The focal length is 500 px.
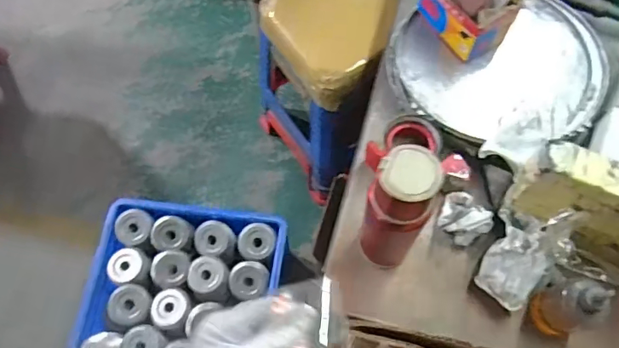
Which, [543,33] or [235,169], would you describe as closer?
[543,33]

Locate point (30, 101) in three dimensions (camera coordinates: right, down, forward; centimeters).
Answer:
(-91.8, -23.7, 165.7)

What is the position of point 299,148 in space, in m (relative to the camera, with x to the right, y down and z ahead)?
(-0.030, -0.074, 1.460)

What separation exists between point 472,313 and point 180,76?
1.395 metres

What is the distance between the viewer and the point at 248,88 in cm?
174.4

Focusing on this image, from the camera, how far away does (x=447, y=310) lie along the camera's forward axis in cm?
68.2

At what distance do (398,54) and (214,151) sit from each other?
0.976m

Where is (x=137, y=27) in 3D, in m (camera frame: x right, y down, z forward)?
(-0.642, -0.546, 1.884)

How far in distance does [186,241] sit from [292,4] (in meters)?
0.599

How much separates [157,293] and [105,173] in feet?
1.863

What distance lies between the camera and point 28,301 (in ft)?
4.676

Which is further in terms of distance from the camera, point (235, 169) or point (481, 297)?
point (235, 169)

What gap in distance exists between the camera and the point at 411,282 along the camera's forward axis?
692mm

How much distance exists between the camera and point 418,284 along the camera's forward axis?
0.691m

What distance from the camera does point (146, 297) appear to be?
1.112 metres

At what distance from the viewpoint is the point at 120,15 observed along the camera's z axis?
73.96 inches

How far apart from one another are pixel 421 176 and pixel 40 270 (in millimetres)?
1338

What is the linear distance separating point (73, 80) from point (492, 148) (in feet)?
5.047

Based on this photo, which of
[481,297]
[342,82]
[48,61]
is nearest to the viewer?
[481,297]

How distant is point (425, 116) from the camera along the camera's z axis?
73.8 cm

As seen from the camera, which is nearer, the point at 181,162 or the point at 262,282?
the point at 262,282

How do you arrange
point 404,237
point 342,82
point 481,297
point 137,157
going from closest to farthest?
1. point 404,237
2. point 481,297
3. point 342,82
4. point 137,157

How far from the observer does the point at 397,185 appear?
1.552 feet
